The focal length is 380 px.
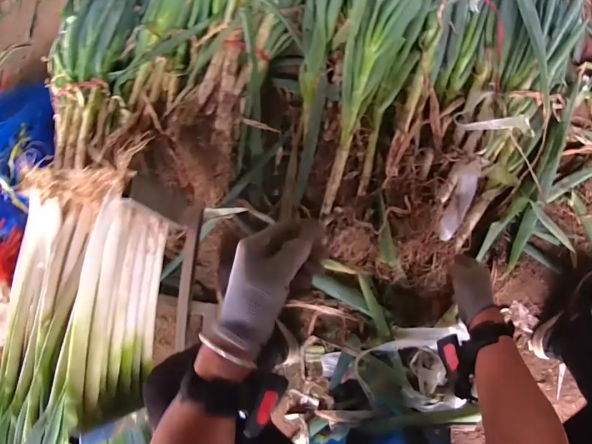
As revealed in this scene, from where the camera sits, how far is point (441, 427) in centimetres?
64.1

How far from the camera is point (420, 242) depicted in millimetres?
662

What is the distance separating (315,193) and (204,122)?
25.3cm

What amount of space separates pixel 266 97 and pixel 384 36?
29.1 centimetres

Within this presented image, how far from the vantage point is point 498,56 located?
0.663 meters

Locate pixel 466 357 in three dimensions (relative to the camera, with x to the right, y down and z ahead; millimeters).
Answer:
(200, 167, 411)

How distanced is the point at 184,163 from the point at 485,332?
25.98 inches

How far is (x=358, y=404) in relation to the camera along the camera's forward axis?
67.2 centimetres

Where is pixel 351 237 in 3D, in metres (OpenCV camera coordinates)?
(0.100, 0.027, 0.685)

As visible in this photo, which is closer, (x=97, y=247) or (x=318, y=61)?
(x=97, y=247)

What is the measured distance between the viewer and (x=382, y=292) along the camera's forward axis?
702 mm

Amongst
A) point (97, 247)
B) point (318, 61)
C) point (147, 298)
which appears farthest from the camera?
point (318, 61)

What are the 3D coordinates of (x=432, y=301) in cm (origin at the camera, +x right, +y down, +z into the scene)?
(25.7, 15.6, 69.1)

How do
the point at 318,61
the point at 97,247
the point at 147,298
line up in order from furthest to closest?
the point at 318,61, the point at 147,298, the point at 97,247

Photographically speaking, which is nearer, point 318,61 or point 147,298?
point 147,298

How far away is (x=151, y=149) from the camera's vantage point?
78.2cm

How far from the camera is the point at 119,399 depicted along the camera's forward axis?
1.600ft

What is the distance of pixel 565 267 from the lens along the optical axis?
634 mm

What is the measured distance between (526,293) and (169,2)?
1.025m

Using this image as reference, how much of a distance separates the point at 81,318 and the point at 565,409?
879 mm

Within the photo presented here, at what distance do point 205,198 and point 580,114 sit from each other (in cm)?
84.1

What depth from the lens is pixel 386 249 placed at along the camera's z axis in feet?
2.188
